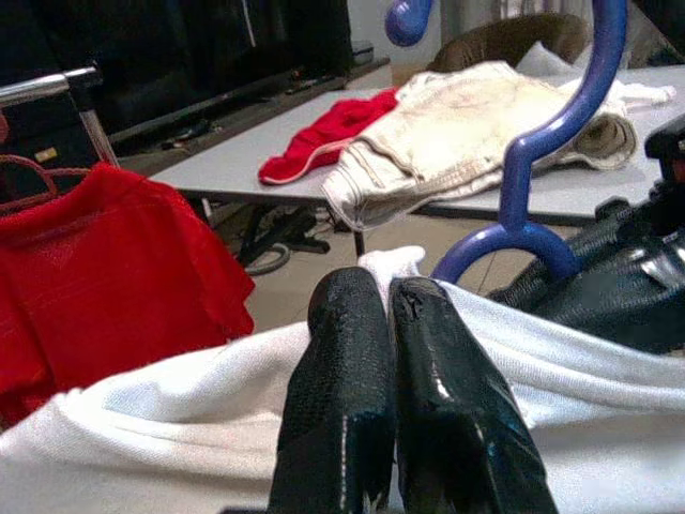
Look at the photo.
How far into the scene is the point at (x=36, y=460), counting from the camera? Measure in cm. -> 10.5
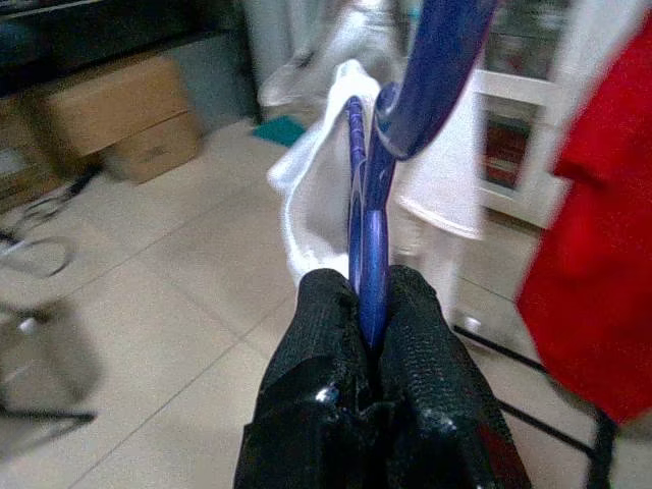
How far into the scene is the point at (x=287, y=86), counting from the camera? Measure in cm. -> 68.5
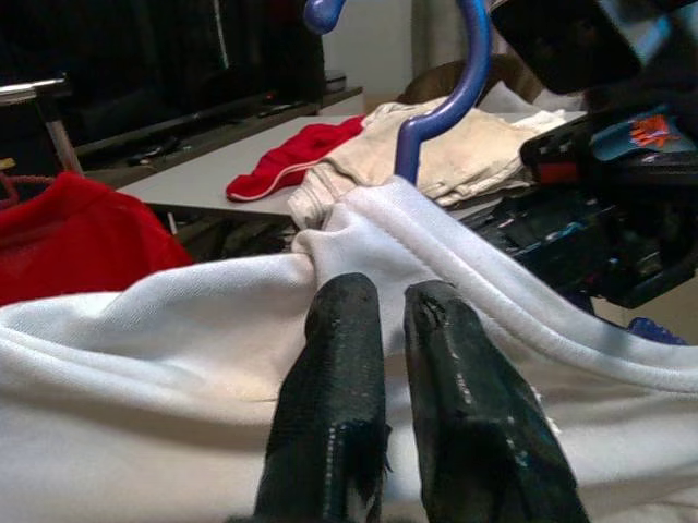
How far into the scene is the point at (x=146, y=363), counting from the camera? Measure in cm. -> 11.9
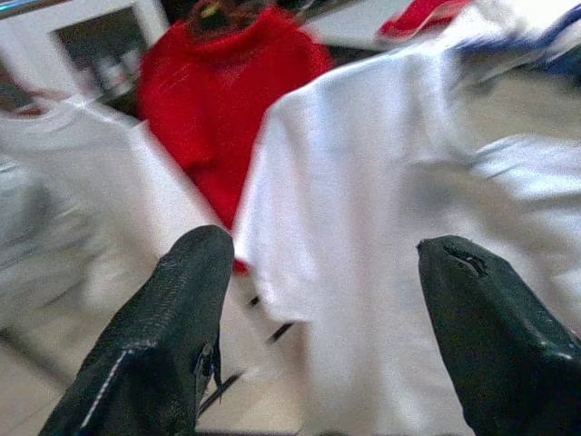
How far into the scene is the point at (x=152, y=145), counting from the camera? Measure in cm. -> 49.7
